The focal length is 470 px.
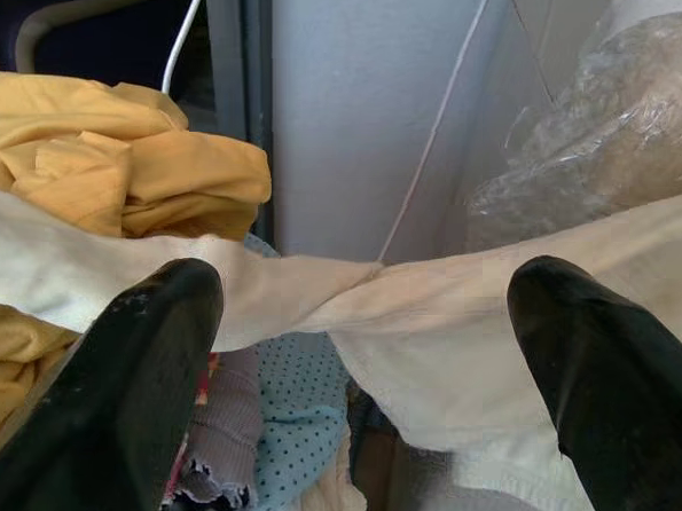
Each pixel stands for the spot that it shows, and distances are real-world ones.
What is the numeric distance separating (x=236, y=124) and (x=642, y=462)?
2.588 feet

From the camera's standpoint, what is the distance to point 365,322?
0.554ft

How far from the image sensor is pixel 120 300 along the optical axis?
75mm

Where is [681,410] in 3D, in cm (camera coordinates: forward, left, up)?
(5.8, -4.3, -1.9)

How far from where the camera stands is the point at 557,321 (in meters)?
0.083

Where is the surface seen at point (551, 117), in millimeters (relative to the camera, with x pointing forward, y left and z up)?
(216, -98, 64)

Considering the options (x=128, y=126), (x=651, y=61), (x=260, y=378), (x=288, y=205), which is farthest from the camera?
(x=288, y=205)

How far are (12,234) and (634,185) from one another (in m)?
0.237

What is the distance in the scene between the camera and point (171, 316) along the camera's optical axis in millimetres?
74

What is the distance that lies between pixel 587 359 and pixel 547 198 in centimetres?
16.0

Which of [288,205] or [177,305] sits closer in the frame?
[177,305]

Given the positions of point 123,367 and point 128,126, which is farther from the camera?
point 128,126

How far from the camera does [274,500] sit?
0.226 m

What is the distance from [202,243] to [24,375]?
0.306 ft

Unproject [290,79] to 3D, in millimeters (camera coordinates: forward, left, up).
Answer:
(782, 85, 295)

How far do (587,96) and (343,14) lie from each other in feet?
1.950

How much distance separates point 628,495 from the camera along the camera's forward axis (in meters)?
0.066

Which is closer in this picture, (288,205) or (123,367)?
(123,367)

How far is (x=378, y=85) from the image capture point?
76.4cm

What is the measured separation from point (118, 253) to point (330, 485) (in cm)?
19.1

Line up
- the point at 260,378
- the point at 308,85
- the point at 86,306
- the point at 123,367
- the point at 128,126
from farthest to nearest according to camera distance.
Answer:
the point at 308,85 > the point at 260,378 > the point at 128,126 > the point at 86,306 > the point at 123,367

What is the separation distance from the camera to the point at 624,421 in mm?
66

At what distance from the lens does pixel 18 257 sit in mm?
147
